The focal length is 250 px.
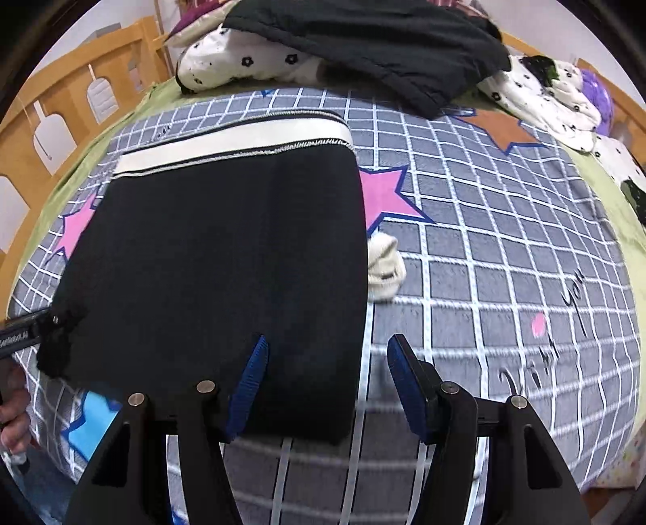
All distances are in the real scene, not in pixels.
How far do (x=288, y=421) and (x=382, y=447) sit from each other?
2.39 inches

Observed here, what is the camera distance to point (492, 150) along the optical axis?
0.281m

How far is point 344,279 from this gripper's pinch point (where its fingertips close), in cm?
3.6

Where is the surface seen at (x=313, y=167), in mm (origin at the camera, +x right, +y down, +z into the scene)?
(-10, -76, 165)

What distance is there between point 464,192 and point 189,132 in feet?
1.412

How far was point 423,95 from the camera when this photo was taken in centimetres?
28.5

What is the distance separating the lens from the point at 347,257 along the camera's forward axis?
13.9cm

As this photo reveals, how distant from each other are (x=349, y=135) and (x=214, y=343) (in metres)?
0.183

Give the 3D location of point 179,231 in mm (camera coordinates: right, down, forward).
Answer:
(-110, -33, 160)

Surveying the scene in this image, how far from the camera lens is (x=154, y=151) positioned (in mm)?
203

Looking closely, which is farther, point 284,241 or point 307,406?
point 284,241

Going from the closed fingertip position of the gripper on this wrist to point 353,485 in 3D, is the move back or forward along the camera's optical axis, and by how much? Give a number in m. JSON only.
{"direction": "back", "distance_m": 0.019}

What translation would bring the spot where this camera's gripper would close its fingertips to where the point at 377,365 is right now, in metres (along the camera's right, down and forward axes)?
(0.031, 0.021, 0.021)

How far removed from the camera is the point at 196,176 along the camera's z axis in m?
0.183

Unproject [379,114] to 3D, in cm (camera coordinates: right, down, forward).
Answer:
(7.8, -24.4, 31.4)

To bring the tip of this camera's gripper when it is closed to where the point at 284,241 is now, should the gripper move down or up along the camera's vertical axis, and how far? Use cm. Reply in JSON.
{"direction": "up", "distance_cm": 5.7}

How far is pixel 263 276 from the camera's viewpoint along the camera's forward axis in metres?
0.138

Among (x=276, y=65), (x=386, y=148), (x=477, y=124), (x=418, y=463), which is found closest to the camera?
(x=418, y=463)

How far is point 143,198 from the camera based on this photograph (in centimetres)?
18.5

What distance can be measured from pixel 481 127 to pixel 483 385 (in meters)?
0.411

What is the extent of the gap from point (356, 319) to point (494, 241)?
0.560 ft

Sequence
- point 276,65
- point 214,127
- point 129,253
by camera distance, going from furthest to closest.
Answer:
1. point 276,65
2. point 214,127
3. point 129,253

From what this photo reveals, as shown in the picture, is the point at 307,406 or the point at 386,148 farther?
the point at 386,148

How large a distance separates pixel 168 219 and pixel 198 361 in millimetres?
115

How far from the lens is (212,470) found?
4.3 cm

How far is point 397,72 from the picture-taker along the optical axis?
27.4cm
